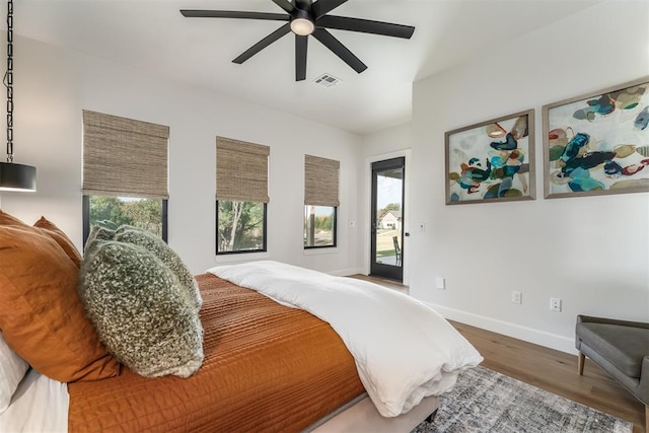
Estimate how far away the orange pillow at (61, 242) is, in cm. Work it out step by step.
Opposite edges: (38, 219), (81, 260)
Physical size ≈ 25.7 cm
Apparent size = √((81 - 38)² + (260 - 219)²) = 59 px
Focal length ≈ 290 px
Distance from the camera = focal length × physical size / apparent size = 290 × 25.7 / 59 = 126.3 cm
